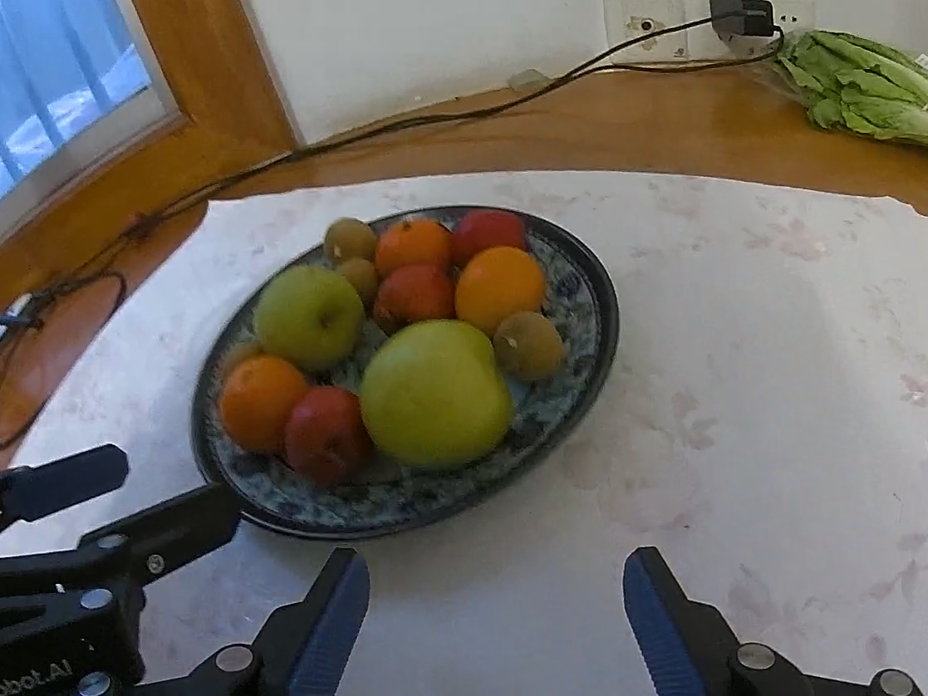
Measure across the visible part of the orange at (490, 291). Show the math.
Real size ≈ 3.4 cm
Edges: (456, 311), (538, 265)
Size in pixels = √((538 − 456)² + (311 − 265)²) = 94 px
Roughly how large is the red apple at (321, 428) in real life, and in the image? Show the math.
Real size ≈ 3.1 cm
Edges: (309, 390), (339, 483)
Size in pixels = √((339 − 309)² + (483 − 390)²) = 98 px
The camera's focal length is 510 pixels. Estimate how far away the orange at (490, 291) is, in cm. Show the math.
Distance = focal length × real size ÷ size in pixels = 510 × 3.4 ÷ 94 = 18.4 cm
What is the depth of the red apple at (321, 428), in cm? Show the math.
Distance = focal length × real size ÷ size in pixels = 510 × 3.1 ÷ 98 = 16.1 cm
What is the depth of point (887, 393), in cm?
15.2
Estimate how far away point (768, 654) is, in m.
0.07
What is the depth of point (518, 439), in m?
0.16
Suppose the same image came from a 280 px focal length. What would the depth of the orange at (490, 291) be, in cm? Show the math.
Distance = focal length × real size ÷ size in pixels = 280 × 3.4 ÷ 94 = 10.1 cm
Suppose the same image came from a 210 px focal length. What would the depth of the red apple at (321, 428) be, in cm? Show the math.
Distance = focal length × real size ÷ size in pixels = 210 × 3.1 ÷ 98 = 6.6 cm
